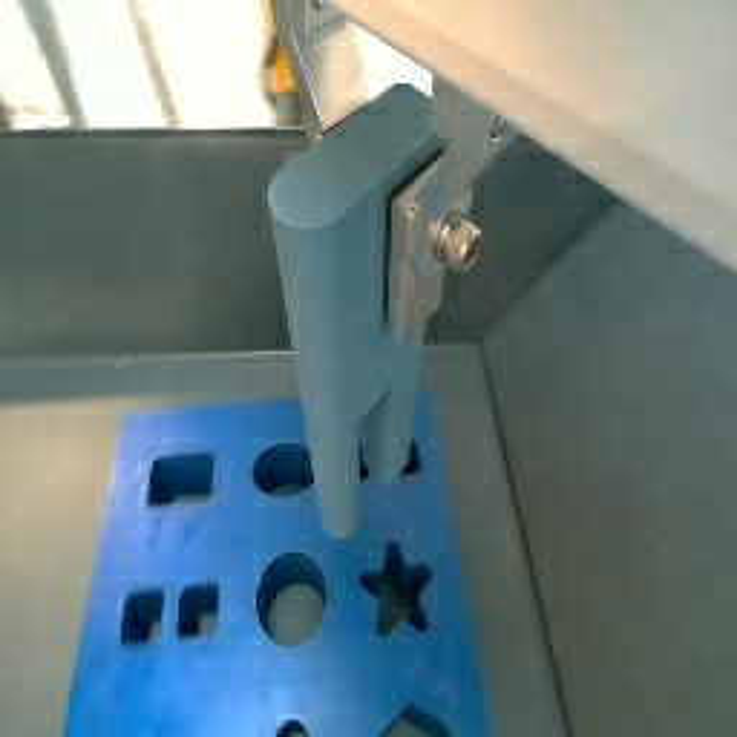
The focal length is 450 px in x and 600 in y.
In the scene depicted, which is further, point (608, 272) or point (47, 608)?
point (608, 272)

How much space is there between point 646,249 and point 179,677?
1.271ft

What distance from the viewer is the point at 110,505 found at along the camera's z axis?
0.294 metres

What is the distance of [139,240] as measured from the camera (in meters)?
0.359

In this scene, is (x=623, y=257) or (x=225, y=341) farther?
(x=225, y=341)

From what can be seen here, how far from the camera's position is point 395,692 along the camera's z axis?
0.831 feet

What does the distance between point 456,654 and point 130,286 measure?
329 millimetres

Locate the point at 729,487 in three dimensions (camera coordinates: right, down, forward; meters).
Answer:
(0.218, 0.053, 0.262)

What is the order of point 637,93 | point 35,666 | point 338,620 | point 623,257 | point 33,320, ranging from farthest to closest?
1. point 33,320
2. point 623,257
3. point 35,666
4. point 338,620
5. point 637,93

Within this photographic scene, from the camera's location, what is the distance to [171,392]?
1.295 feet

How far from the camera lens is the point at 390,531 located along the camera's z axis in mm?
296

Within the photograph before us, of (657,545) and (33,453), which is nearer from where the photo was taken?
(657,545)

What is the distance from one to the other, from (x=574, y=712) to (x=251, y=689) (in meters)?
0.205

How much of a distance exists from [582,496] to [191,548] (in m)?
0.272

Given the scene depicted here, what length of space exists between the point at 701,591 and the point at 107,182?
44.3 cm

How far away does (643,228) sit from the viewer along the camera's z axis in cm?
34.6

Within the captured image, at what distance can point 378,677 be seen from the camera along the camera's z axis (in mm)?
256

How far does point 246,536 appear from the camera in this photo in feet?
0.951

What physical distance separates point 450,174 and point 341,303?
0.039 metres

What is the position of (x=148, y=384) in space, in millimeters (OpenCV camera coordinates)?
(-188, 11, 398)

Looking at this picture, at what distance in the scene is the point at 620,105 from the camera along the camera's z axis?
6.2cm

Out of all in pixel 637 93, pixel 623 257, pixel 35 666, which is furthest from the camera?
pixel 623 257

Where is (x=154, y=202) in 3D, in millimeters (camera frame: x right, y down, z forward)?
(-159, -96, 346)
